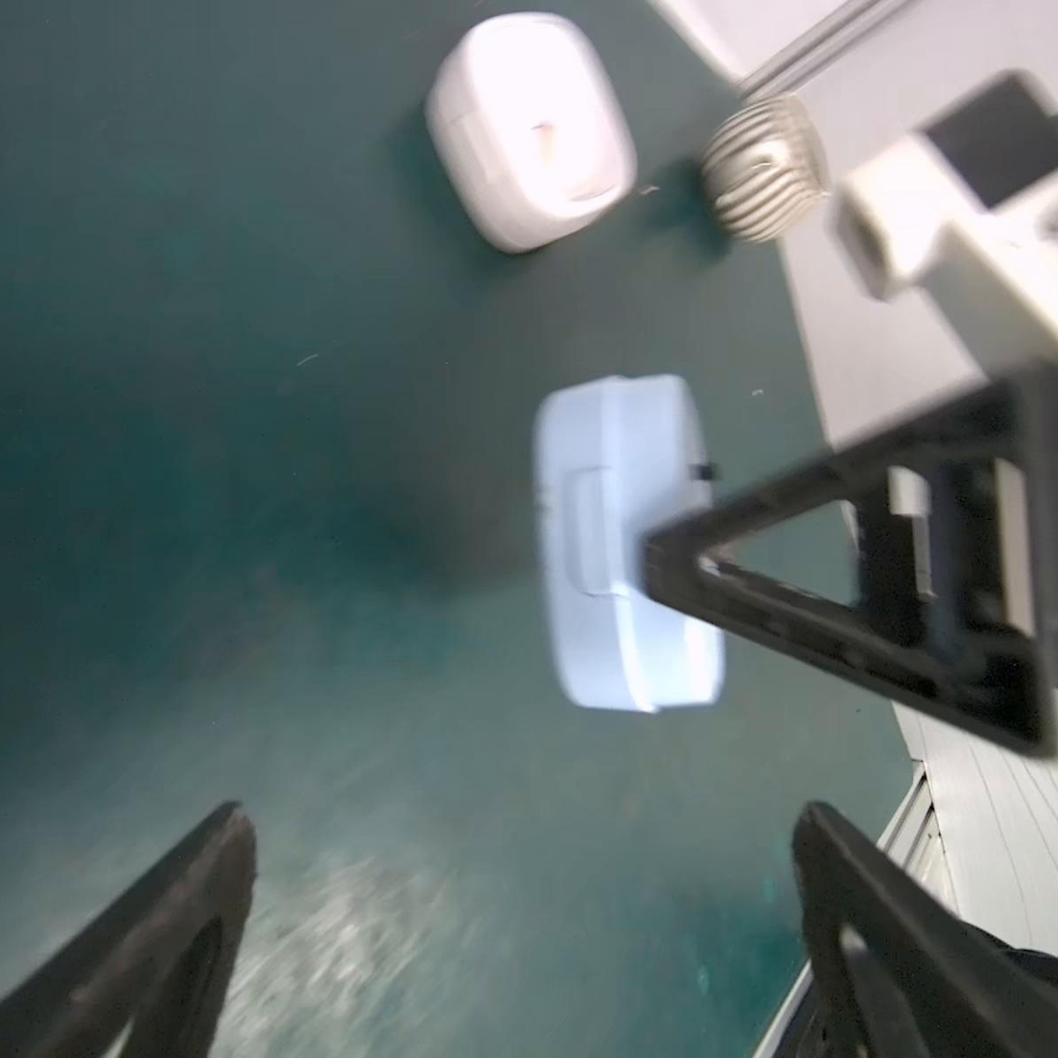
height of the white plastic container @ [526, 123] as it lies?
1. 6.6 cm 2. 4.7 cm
2. 4.7 cm
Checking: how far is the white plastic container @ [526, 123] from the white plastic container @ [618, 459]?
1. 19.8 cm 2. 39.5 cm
1. 19.8 cm
